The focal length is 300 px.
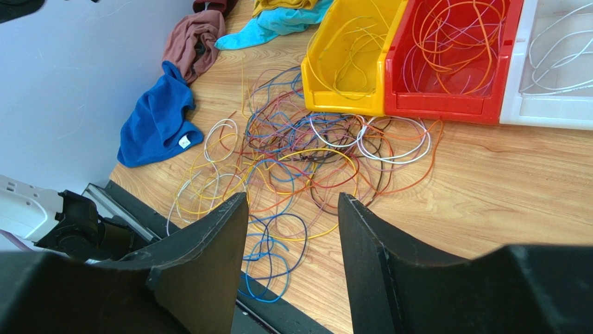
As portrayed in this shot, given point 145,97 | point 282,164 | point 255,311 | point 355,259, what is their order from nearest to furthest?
1. point 355,259
2. point 255,311
3. point 282,164
4. point 145,97

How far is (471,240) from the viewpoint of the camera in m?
0.29

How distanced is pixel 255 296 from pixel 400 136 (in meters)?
0.28

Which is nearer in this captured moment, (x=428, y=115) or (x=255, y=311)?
(x=428, y=115)

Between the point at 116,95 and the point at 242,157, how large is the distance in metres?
0.46

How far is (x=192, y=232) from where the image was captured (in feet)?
0.31

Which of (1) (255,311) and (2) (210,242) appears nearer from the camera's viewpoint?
(2) (210,242)

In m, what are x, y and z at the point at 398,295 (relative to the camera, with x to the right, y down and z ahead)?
(0.022, 0.027, 0.062)

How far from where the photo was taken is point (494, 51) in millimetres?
359

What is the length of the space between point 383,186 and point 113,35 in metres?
0.74

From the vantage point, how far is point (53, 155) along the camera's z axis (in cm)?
69.1

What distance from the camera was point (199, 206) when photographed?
20.38 inches

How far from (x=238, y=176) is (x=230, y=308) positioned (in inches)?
15.61

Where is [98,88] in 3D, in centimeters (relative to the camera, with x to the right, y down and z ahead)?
(-47.4, -18.9, 72.2)

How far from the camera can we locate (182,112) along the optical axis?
0.65m

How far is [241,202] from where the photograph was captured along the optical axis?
0.434 feet

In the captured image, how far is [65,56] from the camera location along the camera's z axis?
0.66 m
